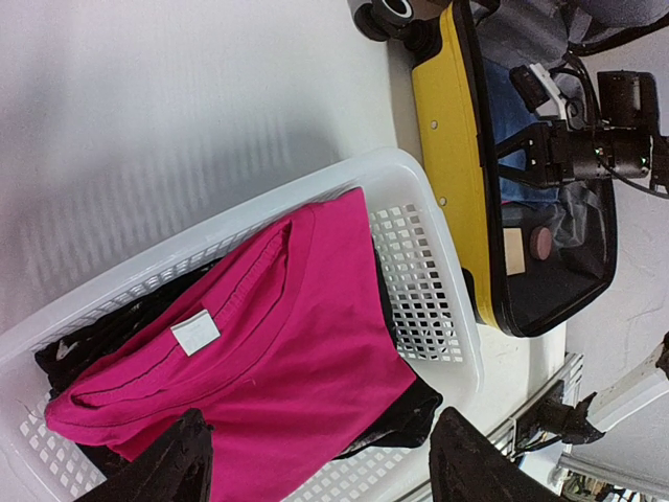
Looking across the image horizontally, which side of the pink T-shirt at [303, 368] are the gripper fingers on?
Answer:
right
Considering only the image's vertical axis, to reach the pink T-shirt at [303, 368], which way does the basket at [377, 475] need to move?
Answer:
up
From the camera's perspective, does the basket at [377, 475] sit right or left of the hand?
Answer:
right
